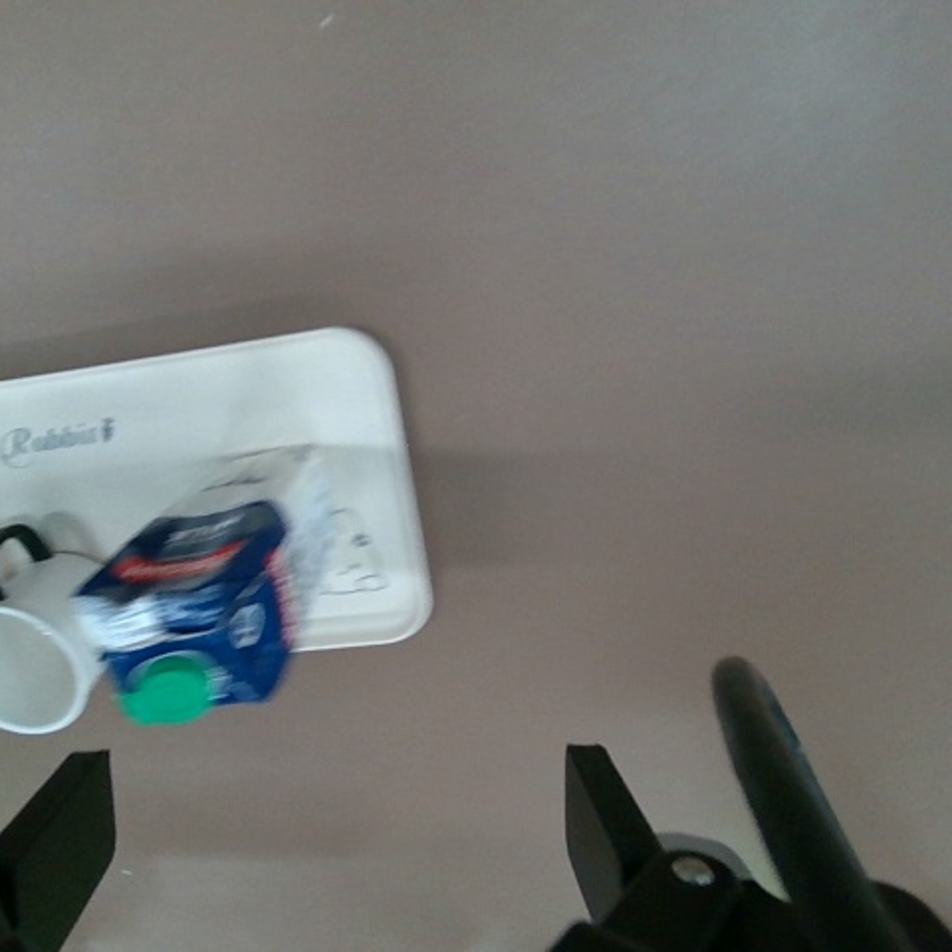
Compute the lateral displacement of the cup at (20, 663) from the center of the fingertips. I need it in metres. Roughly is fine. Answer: It's 0.24 m to the left.
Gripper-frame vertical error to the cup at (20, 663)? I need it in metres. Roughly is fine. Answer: It's 0.11 m down in the gripper's frame.
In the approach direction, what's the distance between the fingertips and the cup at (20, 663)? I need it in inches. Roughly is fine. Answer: Roughly 14 in ahead of the tips.
